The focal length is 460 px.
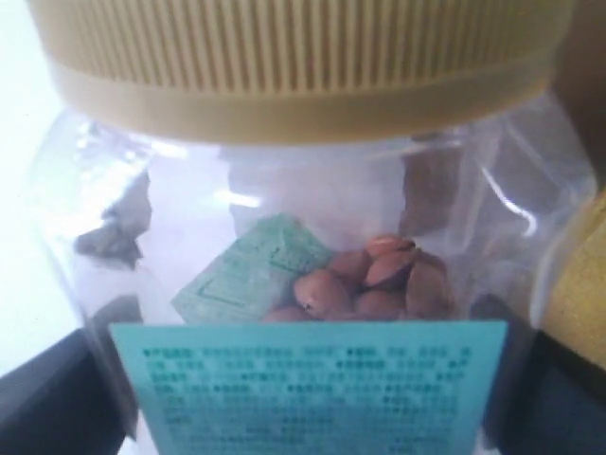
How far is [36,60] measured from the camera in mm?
335

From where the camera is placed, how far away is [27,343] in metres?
0.203

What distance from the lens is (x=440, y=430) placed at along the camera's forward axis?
57 millimetres

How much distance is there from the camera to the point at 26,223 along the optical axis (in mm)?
243

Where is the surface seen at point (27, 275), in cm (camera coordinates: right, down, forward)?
(-13.1, 3.3, 22.4)

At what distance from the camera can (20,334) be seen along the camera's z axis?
20.6 centimetres

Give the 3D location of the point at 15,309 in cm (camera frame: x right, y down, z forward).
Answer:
(-13.0, 4.7, 21.3)

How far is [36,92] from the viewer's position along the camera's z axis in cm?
31.2

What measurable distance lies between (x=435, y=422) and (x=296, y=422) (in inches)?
0.66

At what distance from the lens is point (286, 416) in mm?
56

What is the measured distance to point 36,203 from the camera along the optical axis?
24.7 centimetres

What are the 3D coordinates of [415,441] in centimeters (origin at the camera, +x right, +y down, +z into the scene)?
(1.4, 2.9, 5.7)

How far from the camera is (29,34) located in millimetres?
355
